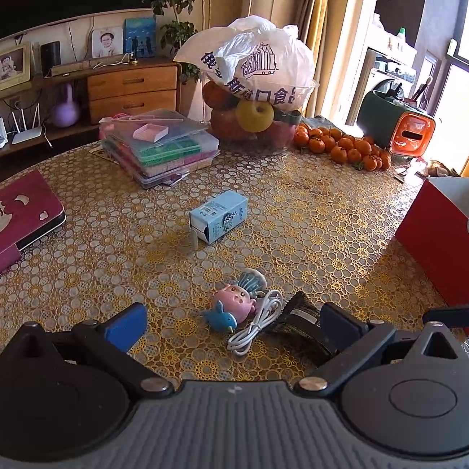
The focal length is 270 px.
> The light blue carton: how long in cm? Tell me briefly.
About 8.1 centimeters.
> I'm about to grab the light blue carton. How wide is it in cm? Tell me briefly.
Close to 4.4 centimeters.
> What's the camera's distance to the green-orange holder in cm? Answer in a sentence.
The depth is 51.0 centimeters.
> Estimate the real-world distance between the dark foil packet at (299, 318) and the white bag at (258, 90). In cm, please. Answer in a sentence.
I get 34.6 centimeters.
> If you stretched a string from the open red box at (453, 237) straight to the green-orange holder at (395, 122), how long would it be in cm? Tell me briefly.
Estimated: 38.0 centimeters.
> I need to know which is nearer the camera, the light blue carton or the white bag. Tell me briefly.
Closer: the light blue carton
